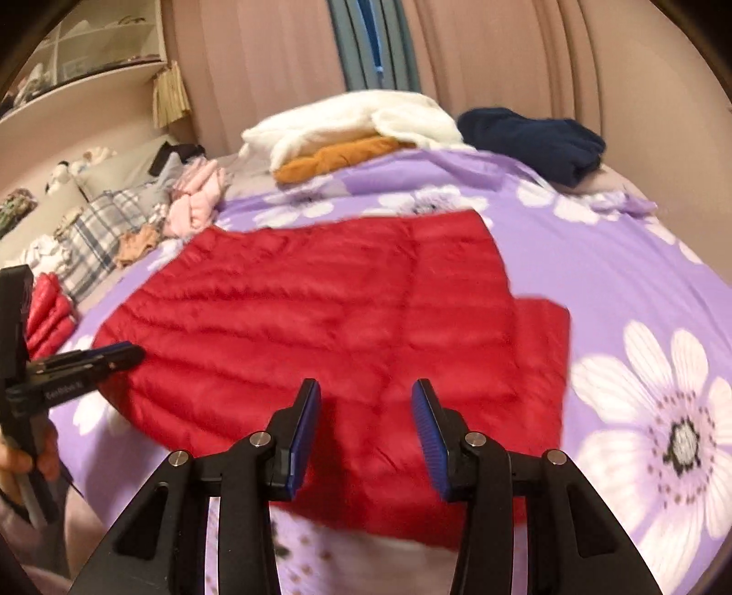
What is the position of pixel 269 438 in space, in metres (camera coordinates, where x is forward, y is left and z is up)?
(0.074, 0.028, -0.037)

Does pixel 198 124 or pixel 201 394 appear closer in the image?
pixel 201 394

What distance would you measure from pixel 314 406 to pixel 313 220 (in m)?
0.441

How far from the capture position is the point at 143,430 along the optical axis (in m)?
0.158

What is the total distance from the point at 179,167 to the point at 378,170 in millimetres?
625

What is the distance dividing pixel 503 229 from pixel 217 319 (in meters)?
0.353

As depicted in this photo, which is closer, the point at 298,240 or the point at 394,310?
the point at 394,310

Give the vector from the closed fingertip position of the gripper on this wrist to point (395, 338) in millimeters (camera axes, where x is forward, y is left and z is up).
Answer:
(35, -17, 22)

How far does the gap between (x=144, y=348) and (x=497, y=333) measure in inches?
11.17

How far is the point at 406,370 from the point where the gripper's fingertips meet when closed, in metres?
0.029

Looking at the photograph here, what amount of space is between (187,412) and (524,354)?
0.211m

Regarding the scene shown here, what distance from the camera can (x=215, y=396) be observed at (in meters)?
0.150

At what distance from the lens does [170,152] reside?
1.032 m

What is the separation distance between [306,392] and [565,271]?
286 millimetres

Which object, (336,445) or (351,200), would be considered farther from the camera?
(351,200)

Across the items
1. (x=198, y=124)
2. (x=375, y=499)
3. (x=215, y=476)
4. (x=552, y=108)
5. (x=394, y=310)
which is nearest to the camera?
(x=215, y=476)

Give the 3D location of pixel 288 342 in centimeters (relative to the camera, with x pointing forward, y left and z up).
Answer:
(17.6, 4.9, -1.8)

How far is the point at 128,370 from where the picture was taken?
177 mm

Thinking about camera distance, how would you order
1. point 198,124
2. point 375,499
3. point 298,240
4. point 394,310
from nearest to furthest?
point 375,499 → point 394,310 → point 298,240 → point 198,124

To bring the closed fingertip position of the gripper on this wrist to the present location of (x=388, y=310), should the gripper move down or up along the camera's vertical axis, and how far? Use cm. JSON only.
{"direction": "up", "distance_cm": 3.9}

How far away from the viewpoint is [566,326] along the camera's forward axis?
15.5 cm

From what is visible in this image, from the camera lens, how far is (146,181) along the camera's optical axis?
0.932m

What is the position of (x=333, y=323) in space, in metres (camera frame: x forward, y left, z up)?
(0.177, 0.020, -0.006)

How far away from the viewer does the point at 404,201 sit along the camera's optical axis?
478 mm

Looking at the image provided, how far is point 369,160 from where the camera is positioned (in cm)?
52.0

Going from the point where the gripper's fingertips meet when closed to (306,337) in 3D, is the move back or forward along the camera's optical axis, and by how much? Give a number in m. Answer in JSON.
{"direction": "forward", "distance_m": 0.044}

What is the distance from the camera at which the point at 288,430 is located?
0.081 meters
